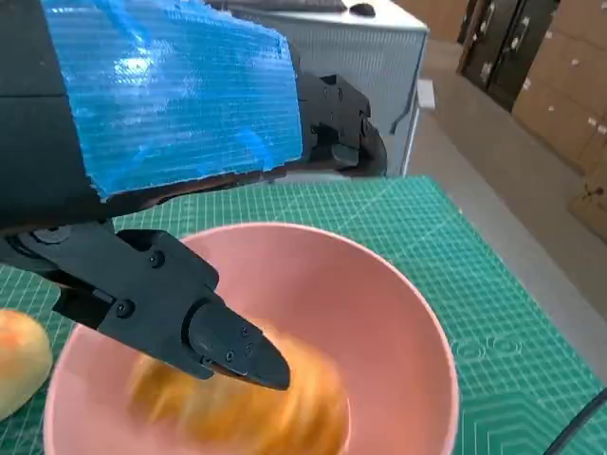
sensor-to-pink bowl at pixel [399, 322] distance (cm): 23.4
the spot at [437, 79] depth (cm): 303.8
the spot at [450, 210] camera range (cm): 46.2
the pink bowl at pixel [399, 322] to the spot at [201, 335] straight line (cm): 17.1
sensor-to-spot at [359, 414] distance (cm): 23.5
